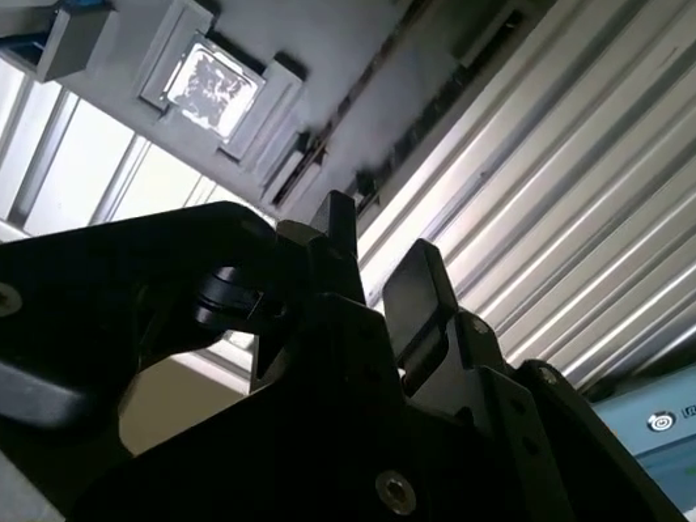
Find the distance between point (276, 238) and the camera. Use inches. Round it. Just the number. 4
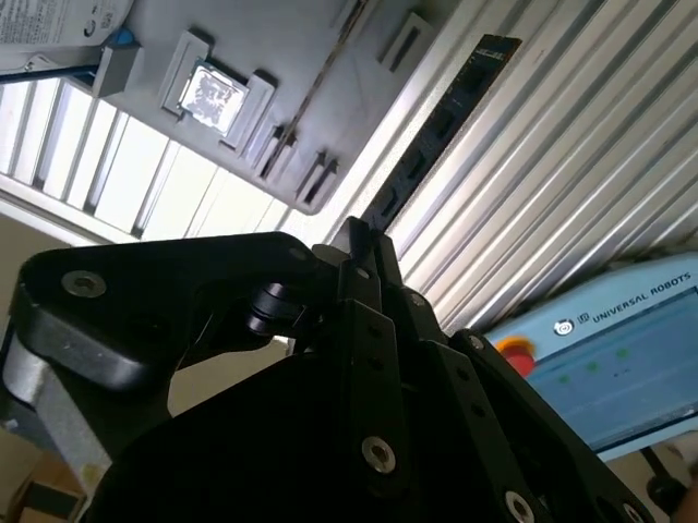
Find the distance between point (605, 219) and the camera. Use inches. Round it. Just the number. 14
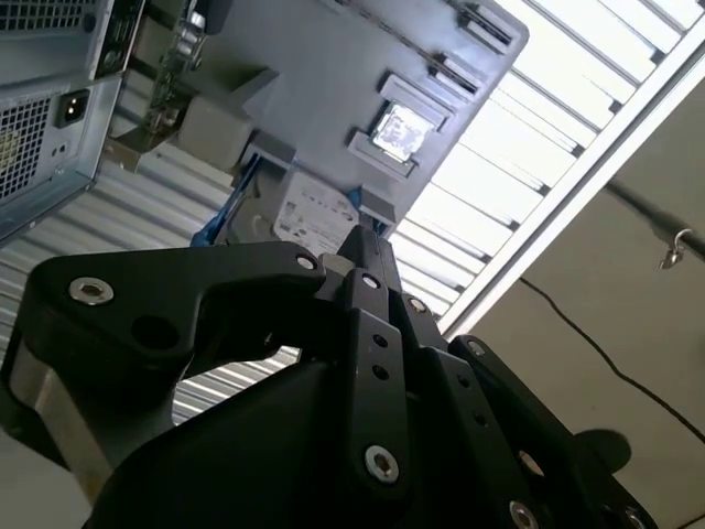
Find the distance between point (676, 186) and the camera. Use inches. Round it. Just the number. 47
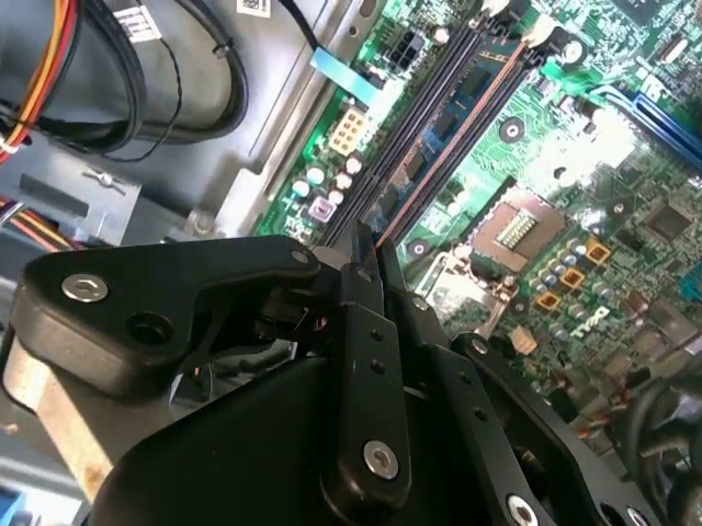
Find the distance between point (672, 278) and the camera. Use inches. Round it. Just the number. 10
